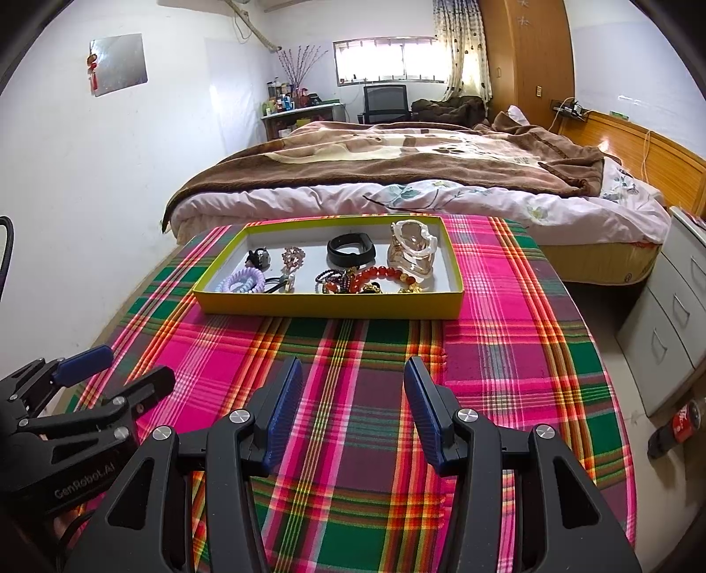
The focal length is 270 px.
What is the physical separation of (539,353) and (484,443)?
0.19m

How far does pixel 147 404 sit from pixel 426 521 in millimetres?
174

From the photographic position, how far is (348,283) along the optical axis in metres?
0.28

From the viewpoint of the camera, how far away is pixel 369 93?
7.038ft

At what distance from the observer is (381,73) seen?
2083 millimetres

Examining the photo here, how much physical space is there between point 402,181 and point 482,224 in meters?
0.39

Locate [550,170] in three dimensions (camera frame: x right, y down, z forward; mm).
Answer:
(822, -516, 803)

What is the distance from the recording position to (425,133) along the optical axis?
4.918ft

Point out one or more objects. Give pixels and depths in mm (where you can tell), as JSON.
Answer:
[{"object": "black band", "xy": [351, 249]}, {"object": "bottle", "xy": [675, 423]}, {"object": "yellow-green tray", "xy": [327, 304], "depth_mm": 246}]

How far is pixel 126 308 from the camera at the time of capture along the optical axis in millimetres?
1077

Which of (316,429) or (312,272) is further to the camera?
(312,272)

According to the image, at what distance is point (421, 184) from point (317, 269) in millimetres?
482

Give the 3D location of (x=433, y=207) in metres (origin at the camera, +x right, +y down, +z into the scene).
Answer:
(0.199, -0.215, 0.616)

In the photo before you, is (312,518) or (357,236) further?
(357,236)

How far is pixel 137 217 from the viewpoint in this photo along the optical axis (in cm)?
111.4

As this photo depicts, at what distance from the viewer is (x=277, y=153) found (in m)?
0.91

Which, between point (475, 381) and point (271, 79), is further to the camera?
point (271, 79)

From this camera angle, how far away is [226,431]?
2.65 inches
